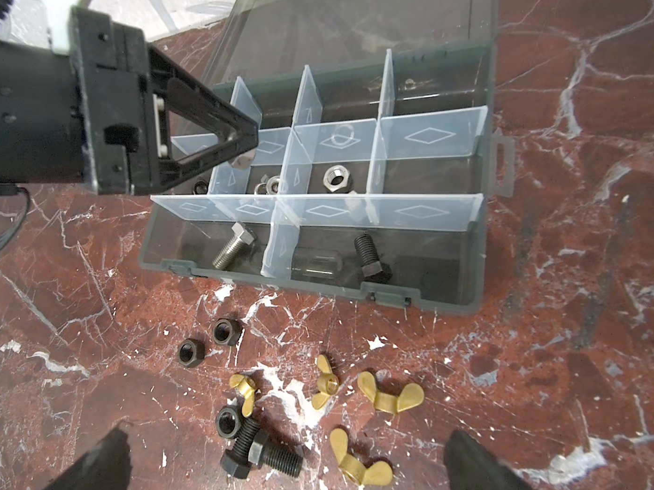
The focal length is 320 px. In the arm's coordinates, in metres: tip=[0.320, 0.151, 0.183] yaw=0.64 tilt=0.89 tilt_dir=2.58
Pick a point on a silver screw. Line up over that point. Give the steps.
Silver screw: pixel (232, 246)
Going straight down, the gripper lands at: (371, 408)
Gap right in the picture ≈ -0.120 m
Gap up in the picture ≈ 0.139 m
Picture right, in the arm's axes = (cos(yaw), sin(yaw)) = (cos(0.64), sin(0.64)) = (0.802, 0.597)
Picture up, in the arm's axes = (-sin(yaw), cos(yaw)) = (-0.597, 0.802)
Move = gap right × picture right + gap up × picture up = -0.120 × (0.802, 0.597) + 0.139 × (-0.597, 0.802) = (-0.179, 0.040) m
Goal = tip + move = (0.320, 0.151) + (-0.179, 0.040) = (0.141, 0.191) m
Distance to move = √((-0.179)² + 0.040²) = 0.183 m
Lined up before the move (within 0.02 m)? 0.183 ≥ 0.02, so no
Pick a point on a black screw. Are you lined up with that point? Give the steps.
Black screw: pixel (371, 256)
Going straight down, the gripper lands at: (371, 408)
Gap right in the picture ≈ 0.014 m
Gap up in the picture ≈ 0.108 m
Picture right, in the arm's axes = (cos(yaw), sin(yaw)) = (cos(0.64), sin(0.64)) = (0.802, 0.597)
Picture up, in the arm's axes = (-sin(yaw), cos(yaw)) = (-0.597, 0.802)
Move = gap right × picture right + gap up × picture up = 0.014 × (0.802, 0.597) + 0.108 × (-0.597, 0.802) = (-0.053, 0.095) m
Goal = tip + move = (0.320, 0.151) + (-0.053, 0.095) = (0.267, 0.246) m
Distance to move = √((-0.053)² + 0.095²) = 0.109 m
Lined up (within 0.02 m)? 0.109 ≥ 0.02, so no
